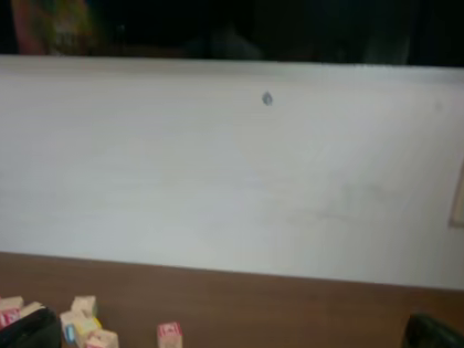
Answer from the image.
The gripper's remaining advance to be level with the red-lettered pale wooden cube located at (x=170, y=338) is 0.288 metres.
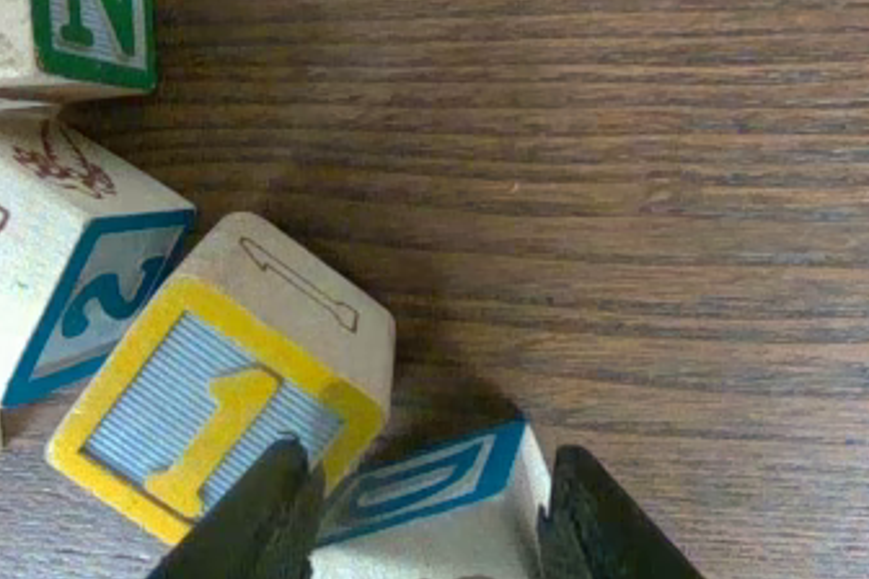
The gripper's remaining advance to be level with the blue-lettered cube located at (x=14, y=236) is 0.021 metres.
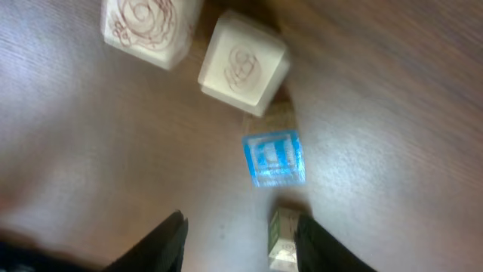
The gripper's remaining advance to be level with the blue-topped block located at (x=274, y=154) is 0.038 metres.
